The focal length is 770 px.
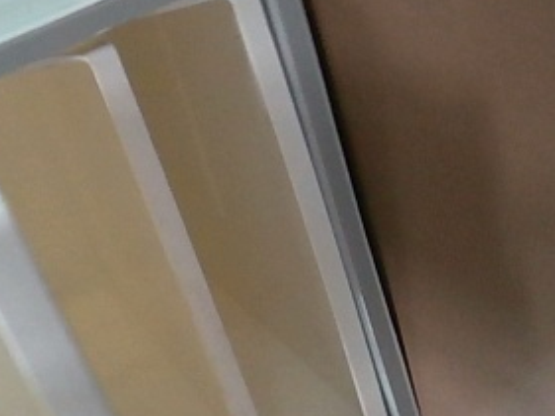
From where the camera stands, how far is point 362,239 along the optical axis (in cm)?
37.1

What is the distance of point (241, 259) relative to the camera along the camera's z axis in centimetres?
48.8

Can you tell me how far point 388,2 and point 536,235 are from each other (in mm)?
95

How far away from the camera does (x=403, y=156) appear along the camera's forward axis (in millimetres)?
317

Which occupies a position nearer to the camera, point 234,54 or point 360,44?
point 360,44

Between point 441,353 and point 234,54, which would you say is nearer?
point 234,54

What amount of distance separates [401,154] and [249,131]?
0.082 m

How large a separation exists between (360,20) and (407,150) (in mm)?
54

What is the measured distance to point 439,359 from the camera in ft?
1.215

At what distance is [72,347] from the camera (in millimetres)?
211

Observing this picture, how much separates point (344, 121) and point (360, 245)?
0.202ft

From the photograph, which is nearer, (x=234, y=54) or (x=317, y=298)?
(x=234, y=54)

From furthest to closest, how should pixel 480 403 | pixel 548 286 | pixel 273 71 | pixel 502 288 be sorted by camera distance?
pixel 480 403 → pixel 273 71 → pixel 502 288 → pixel 548 286

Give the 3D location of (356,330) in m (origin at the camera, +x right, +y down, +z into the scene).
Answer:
(0.038, 0.060, 0.392)

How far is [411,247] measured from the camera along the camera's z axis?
34.5cm

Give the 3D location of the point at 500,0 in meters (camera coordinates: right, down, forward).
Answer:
(0.064, -0.061, 0.231)

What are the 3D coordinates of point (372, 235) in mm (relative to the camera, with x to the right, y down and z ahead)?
(44, 13, 376)

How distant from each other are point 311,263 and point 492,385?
3.82 inches

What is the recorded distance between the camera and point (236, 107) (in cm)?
36.9

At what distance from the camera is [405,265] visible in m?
0.358

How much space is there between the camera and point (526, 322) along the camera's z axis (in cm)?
29.5

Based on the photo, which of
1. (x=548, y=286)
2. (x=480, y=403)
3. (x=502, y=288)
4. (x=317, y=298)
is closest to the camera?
(x=548, y=286)

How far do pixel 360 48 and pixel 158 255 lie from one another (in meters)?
0.122
